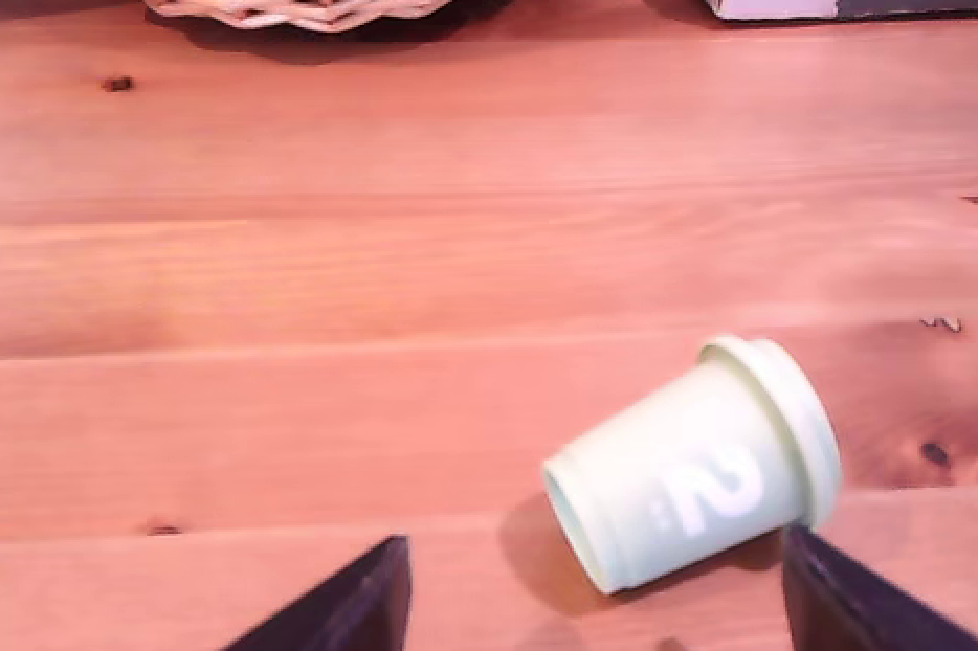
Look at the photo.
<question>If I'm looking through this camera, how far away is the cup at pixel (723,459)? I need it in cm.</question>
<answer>about 15.1 cm</answer>
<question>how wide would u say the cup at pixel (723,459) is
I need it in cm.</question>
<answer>about 2.8 cm</answer>
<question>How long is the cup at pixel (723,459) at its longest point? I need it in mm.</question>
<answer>about 48 mm</answer>
